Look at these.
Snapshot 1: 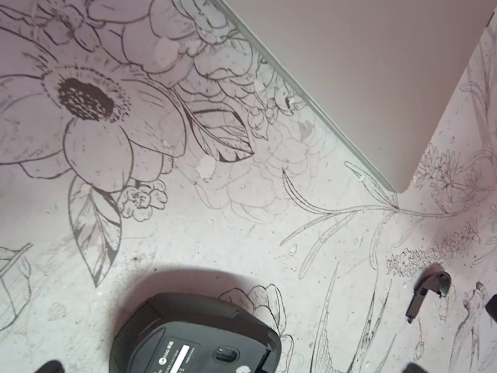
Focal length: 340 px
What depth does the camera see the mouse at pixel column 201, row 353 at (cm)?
17.1

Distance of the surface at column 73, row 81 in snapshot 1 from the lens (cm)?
14.1

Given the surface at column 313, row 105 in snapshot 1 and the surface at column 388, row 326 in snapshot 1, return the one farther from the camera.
surface at column 388, row 326 in snapshot 1

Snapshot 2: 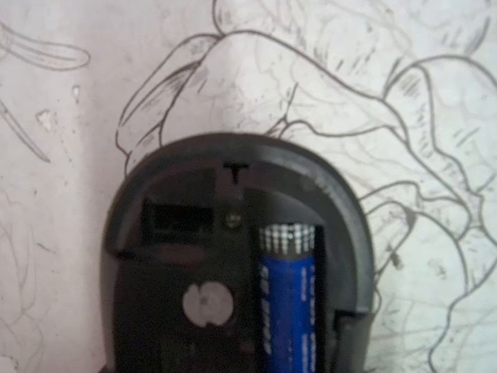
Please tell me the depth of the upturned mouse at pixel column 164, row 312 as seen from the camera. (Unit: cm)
6.8

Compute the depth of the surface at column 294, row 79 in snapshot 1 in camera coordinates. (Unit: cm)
18.9

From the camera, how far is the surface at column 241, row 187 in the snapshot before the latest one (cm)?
20.0

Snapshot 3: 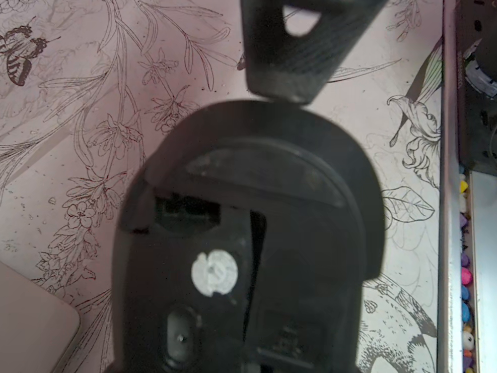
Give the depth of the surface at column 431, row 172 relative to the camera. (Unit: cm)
28.4

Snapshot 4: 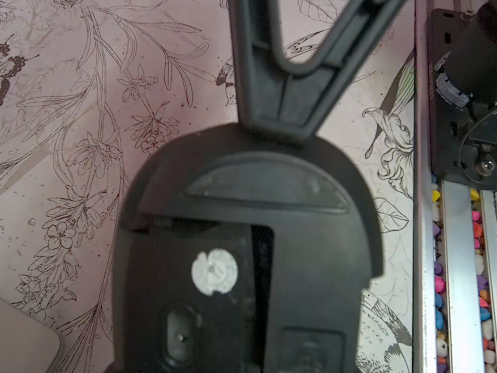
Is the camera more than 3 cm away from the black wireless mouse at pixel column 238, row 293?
yes

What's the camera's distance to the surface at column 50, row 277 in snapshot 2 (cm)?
10.9

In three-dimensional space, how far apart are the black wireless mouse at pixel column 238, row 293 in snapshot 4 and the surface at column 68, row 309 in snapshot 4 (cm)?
20.4

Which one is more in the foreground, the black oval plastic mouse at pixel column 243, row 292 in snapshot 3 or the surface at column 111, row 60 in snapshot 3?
black oval plastic mouse at pixel column 243, row 292 in snapshot 3

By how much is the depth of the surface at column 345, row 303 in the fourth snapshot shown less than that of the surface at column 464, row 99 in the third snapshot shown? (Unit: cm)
23.5

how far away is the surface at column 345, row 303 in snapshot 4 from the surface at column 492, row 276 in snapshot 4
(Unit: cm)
24.9

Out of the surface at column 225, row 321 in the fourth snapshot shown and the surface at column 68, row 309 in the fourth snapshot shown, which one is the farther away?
surface at column 68, row 309 in the fourth snapshot shown

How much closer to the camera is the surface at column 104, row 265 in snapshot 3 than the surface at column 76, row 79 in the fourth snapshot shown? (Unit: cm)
9.2

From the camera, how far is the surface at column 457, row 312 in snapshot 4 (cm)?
24.3

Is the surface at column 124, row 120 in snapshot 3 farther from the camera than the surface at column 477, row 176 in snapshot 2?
yes

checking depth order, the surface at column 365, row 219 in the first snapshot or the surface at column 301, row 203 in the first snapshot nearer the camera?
surface at column 301, row 203 in the first snapshot

